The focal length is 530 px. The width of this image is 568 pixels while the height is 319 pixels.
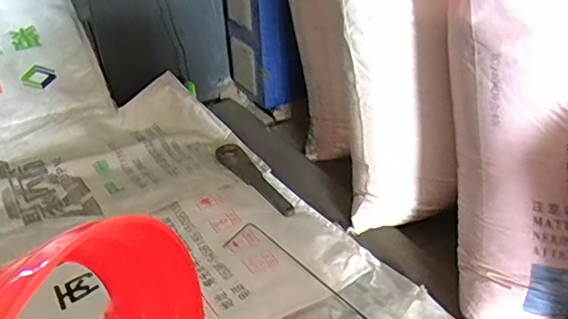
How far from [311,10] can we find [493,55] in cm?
64.0

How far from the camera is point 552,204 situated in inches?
31.39

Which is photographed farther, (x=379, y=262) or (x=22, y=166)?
(x=22, y=166)

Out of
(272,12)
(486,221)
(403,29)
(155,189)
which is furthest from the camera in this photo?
(272,12)

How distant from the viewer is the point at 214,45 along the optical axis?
5.489 feet

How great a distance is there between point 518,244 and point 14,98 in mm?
1354

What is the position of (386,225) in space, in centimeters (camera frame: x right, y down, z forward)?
(22.2, 14.3, 114.0)

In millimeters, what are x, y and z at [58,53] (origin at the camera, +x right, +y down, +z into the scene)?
(-681, -319, 1589)

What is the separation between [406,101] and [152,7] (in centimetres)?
85.0

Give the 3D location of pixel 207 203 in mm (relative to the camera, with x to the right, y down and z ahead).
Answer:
(-177, 102, 1223)

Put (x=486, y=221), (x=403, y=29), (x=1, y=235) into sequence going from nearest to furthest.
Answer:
(x=486, y=221), (x=403, y=29), (x=1, y=235)

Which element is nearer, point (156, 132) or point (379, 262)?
point (379, 262)

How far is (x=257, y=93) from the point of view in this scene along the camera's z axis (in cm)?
166.3

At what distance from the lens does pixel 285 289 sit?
996mm

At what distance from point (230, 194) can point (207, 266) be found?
23.0 cm

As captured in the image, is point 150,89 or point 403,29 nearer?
point 403,29

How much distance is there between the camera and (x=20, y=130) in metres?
1.460

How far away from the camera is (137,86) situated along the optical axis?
1.595 meters

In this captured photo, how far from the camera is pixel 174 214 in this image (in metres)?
1.199

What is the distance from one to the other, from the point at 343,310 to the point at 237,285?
0.206 metres

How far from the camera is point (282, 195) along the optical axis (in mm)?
1247

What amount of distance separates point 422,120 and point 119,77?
3.104 ft

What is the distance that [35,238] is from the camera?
113.9 cm
